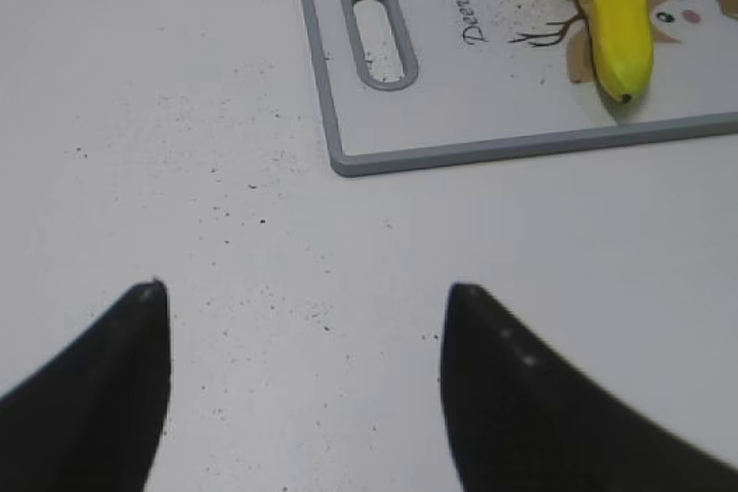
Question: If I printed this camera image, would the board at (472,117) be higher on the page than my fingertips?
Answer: Yes.

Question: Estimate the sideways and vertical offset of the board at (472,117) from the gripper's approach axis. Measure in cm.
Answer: The alignment correction needed for the board at (472,117) in the gripper's frame is 10.6 centimeters to the right and 5.6 centimeters down.

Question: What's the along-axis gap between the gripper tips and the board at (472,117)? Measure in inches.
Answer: 12.0 inches or so.

